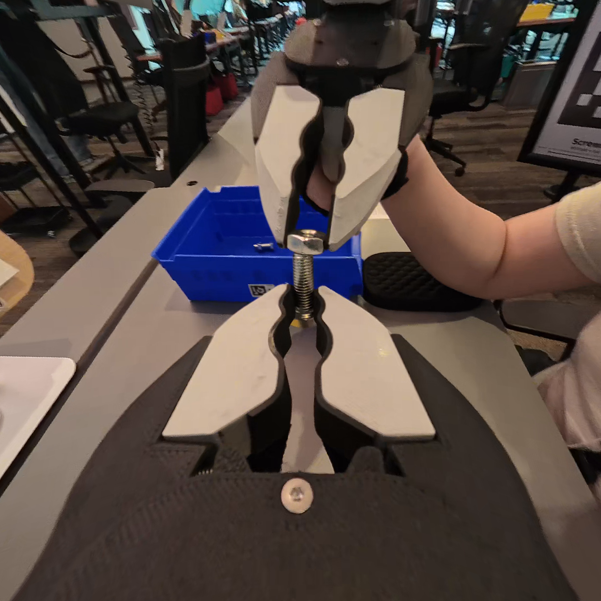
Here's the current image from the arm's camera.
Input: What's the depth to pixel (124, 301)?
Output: Pixel (124, 301) lies at roughly 47.1 cm from the camera.
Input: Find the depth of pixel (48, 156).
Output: Looking through the camera, pixel (48, 156) is about 224.6 cm away.
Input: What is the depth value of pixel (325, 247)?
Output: The camera is separated from pixel (325, 247) by 11.9 cm.
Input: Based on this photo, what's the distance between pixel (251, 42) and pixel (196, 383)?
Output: The Euclidean distance from pixel (251, 42) to pixel (196, 383) measures 648.5 cm.
